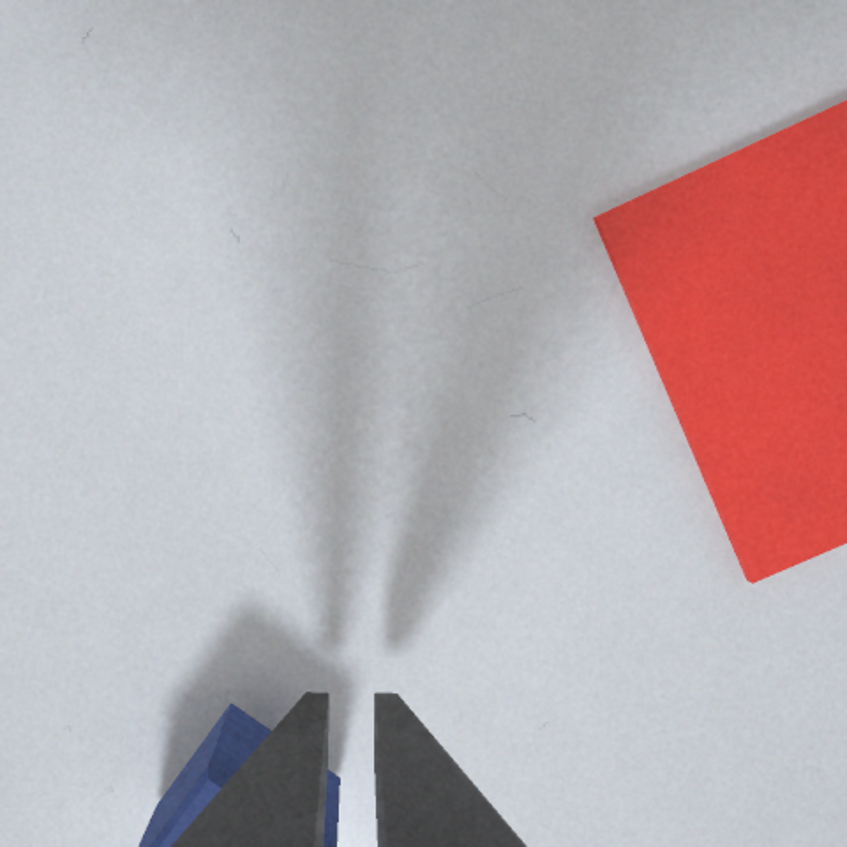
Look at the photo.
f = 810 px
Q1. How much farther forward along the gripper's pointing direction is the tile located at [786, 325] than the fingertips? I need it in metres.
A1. 0.011 metres.

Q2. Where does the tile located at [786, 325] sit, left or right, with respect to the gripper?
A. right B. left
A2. A.

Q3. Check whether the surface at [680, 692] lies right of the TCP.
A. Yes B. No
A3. A.

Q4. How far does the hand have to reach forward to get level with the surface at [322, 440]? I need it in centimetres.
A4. 1.5 centimetres.

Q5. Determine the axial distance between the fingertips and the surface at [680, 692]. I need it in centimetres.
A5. 1.5 centimetres.

